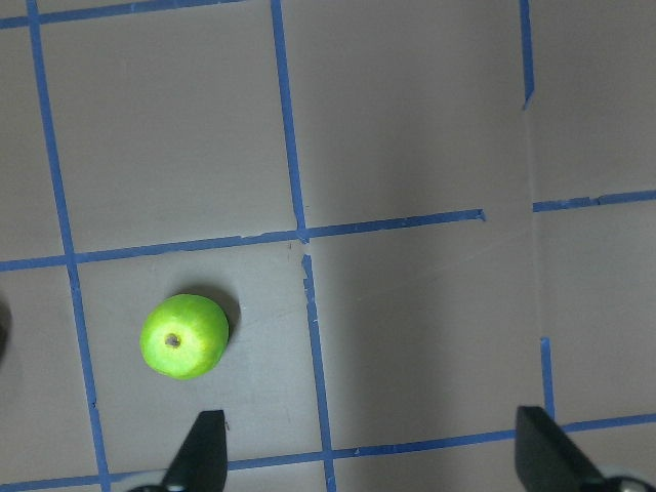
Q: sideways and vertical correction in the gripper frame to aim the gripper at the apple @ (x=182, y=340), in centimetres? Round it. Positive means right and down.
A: [-15, 6]
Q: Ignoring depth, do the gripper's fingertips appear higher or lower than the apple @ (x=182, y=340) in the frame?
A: lower
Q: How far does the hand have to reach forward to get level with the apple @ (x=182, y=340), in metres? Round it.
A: 0.26
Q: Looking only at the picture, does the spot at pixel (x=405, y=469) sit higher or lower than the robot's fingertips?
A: lower
